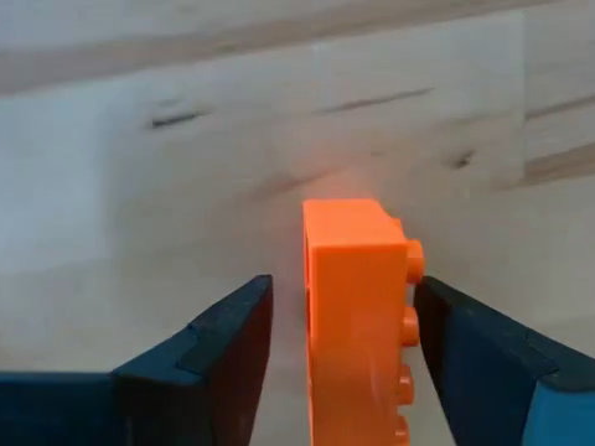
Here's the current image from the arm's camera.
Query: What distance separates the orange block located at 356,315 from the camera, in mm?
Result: 81mm
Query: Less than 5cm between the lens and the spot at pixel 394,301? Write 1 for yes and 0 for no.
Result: 0
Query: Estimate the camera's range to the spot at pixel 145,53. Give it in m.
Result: 0.093m
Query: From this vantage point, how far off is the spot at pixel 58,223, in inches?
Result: 4.2in
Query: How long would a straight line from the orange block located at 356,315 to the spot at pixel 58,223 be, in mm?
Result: 80mm
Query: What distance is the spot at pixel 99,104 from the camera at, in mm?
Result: 97mm
